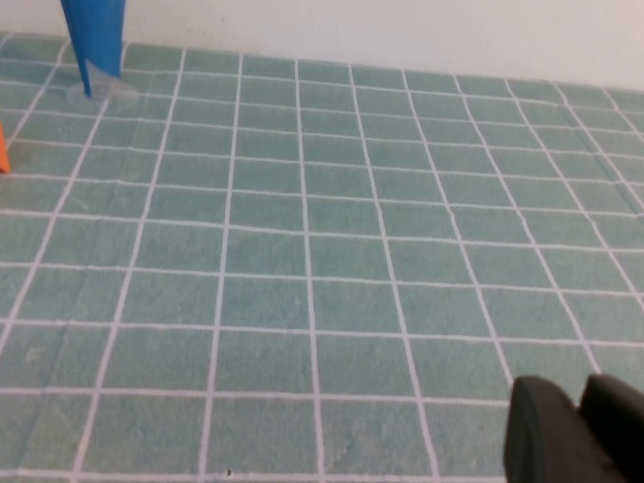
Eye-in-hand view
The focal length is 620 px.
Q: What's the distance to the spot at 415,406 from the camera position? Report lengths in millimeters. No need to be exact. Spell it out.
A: two hundred eighty millimetres
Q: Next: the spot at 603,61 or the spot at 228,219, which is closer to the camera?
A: the spot at 228,219
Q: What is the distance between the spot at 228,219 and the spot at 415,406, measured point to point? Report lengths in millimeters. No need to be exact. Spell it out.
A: one hundred fifty-one millimetres
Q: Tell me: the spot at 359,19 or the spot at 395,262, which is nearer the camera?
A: the spot at 395,262
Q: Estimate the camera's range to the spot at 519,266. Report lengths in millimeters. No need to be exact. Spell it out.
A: three hundred sixty-two millimetres
